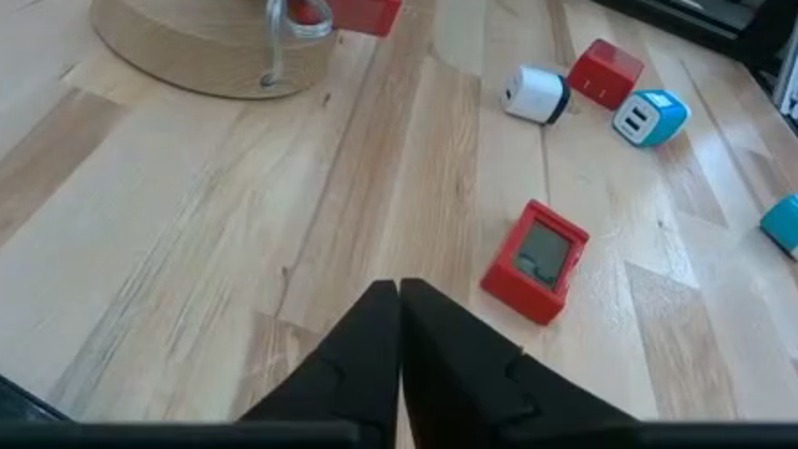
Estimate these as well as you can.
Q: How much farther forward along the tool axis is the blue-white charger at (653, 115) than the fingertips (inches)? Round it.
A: About 12 inches along the axis.
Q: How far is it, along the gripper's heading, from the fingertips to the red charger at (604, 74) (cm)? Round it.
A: About 36 centimetres.
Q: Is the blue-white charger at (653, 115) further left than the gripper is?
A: no
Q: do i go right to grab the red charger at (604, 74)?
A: yes
